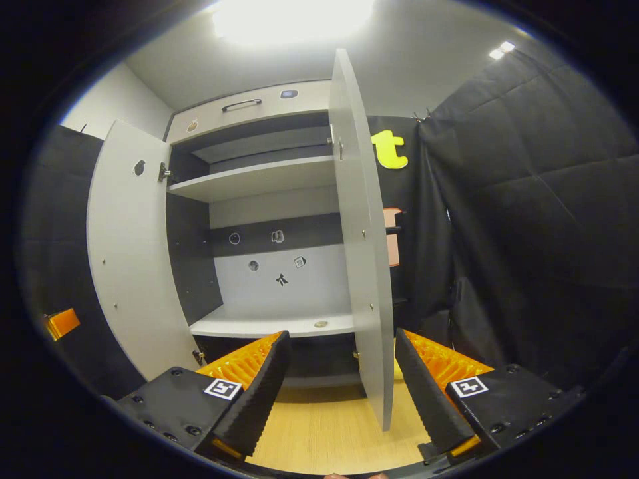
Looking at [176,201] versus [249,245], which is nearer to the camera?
[176,201]

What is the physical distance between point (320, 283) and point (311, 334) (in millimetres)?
247

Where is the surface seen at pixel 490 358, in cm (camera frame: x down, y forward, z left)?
(62.4, 58.8, -76.0)

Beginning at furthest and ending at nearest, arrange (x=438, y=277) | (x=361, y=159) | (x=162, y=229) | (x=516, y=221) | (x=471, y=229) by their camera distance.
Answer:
(x=438, y=277) > (x=471, y=229) > (x=516, y=221) > (x=162, y=229) > (x=361, y=159)

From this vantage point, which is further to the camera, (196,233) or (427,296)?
(427,296)

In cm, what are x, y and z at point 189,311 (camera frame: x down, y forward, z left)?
(23.0, 50.5, 38.4)

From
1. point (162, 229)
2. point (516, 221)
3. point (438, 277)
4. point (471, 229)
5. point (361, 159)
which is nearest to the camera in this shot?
point (361, 159)

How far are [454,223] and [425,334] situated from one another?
67.0cm

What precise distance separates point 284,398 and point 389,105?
171.7 cm

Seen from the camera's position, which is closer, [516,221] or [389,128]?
[516,221]

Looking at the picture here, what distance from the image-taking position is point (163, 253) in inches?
17.18

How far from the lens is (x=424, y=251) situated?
969mm

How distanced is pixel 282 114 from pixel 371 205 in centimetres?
40.4

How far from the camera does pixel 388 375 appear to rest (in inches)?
7.82

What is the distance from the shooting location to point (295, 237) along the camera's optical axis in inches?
28.39

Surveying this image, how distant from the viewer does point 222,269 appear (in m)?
0.71

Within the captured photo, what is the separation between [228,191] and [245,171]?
18.8 cm

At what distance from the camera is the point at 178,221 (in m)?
0.51

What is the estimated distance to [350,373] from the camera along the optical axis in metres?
0.53

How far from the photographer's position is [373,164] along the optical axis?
0.631ft

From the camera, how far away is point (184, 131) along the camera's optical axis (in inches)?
16.69

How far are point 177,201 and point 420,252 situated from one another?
1041mm

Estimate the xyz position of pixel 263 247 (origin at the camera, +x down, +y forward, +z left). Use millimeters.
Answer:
(32, 718, 194)
